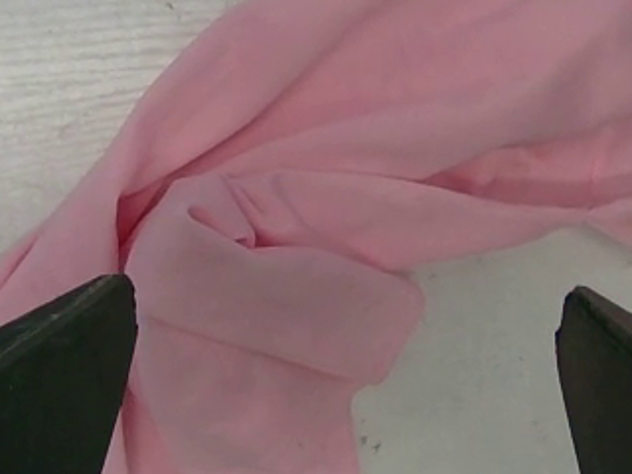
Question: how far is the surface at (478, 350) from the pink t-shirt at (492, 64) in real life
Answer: 13.8 cm

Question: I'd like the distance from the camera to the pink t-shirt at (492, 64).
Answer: 32.8 cm

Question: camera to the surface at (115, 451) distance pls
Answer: 34.6 cm

